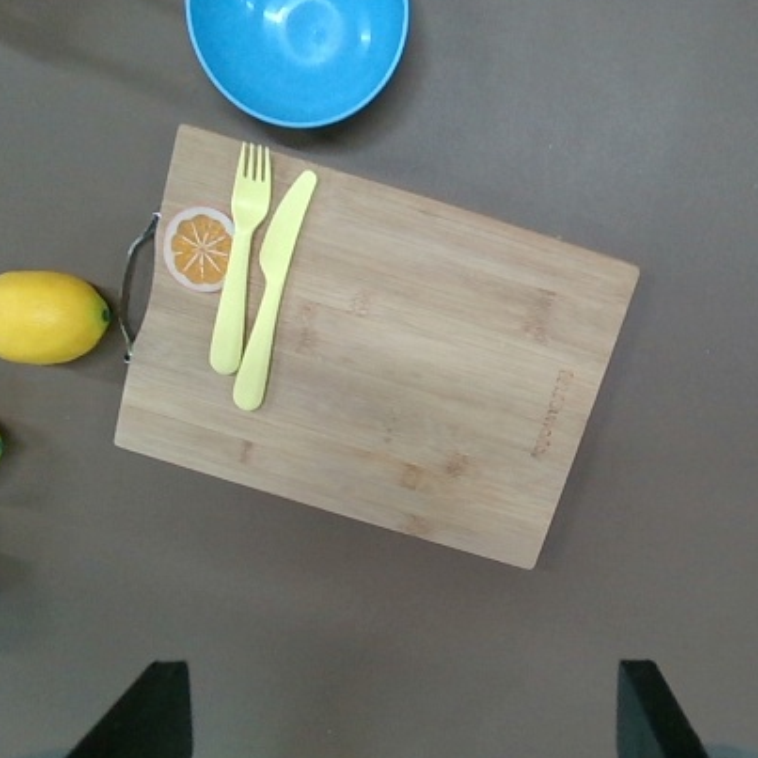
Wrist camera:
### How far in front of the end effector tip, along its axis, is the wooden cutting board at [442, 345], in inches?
14.2 in

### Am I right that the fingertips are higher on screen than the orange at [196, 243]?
no

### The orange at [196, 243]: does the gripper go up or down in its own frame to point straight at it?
up

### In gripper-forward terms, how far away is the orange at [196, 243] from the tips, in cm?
35.2 cm

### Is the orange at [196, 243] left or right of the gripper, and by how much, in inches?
left 6.6 in

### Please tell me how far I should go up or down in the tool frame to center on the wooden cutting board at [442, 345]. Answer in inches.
up 2.8 in

